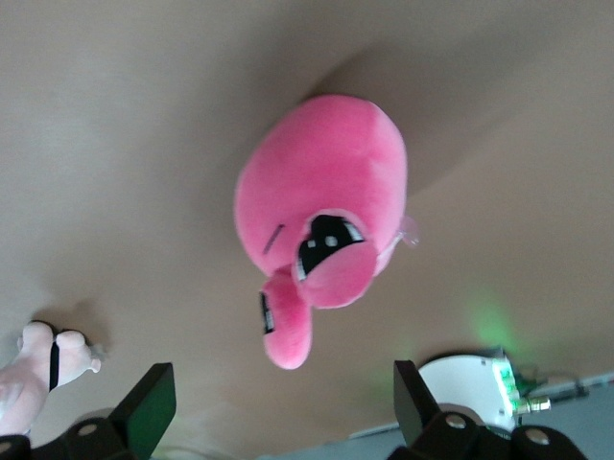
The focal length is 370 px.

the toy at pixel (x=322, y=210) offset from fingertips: Right by 0.02 meters / up by 0.06 meters / forward by 0.09 meters
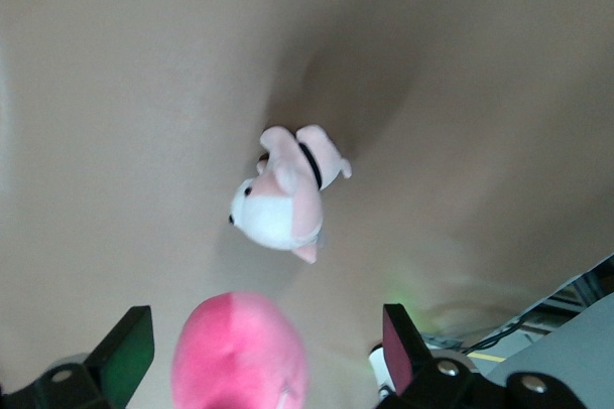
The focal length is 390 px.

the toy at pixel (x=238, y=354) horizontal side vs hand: Left
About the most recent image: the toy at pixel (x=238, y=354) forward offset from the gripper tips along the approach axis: 0.09 meters
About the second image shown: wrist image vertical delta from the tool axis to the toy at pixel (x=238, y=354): Down by 0.07 meters
